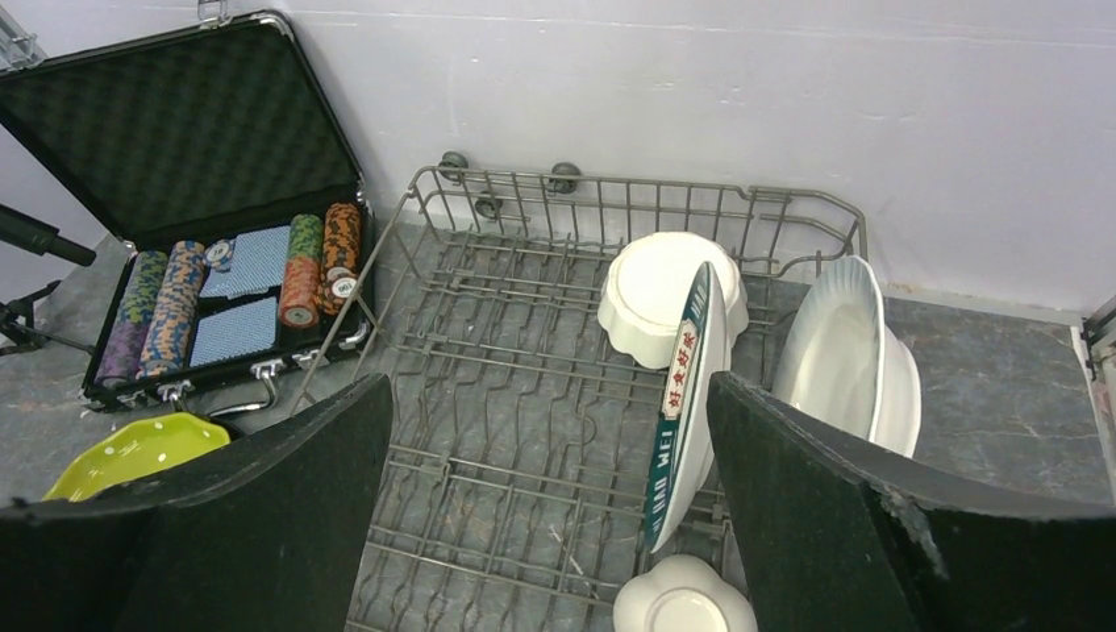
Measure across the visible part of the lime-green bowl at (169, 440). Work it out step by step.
Physical size ≈ 14.6 cm
Edge pixels: (59, 479), (210, 423)
Size in pixels = √((210 - 59)² + (479 - 423)²) = 161 px
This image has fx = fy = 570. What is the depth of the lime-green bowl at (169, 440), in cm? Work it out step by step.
Distance = focal length · physical size / size in pixels = 570 · 14.6 / 161 = 51.7 cm
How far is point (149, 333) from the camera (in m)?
0.589
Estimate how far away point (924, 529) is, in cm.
6.3
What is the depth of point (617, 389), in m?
0.524
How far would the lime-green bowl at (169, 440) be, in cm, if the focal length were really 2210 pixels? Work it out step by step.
Distance = focal length · physical size / size in pixels = 2210 · 14.6 / 161 = 200.4 cm
